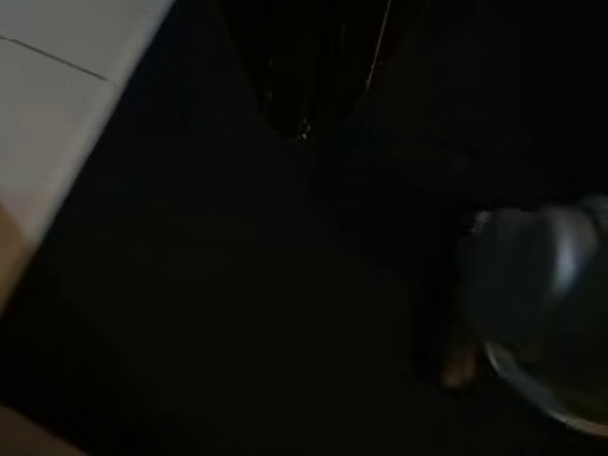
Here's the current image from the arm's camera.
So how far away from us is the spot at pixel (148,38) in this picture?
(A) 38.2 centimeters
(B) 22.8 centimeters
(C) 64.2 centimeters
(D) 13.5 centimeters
C

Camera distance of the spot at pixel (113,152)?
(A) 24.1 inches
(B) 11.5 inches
A

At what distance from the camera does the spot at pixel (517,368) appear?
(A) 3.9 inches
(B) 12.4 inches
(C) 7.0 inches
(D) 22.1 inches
B

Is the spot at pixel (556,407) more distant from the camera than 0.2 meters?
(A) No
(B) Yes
B

